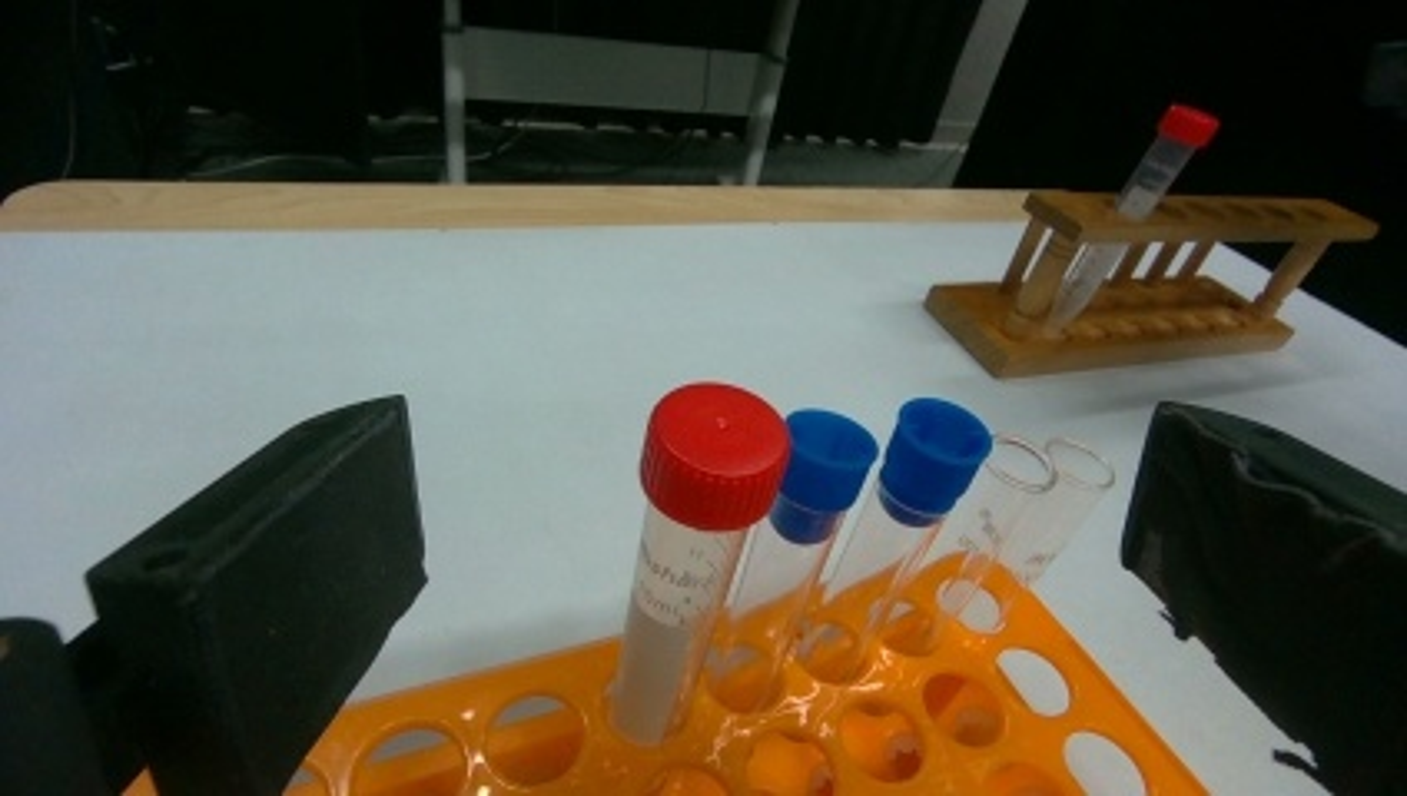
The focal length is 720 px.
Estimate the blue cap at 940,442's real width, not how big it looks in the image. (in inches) Something like 0.6 inches.
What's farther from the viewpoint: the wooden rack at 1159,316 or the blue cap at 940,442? My answer is the wooden rack.
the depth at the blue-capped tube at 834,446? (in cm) It's roughly 11.7 centimeters from the lens.
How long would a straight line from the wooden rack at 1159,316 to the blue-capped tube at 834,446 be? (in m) My estimate is 0.399 meters.
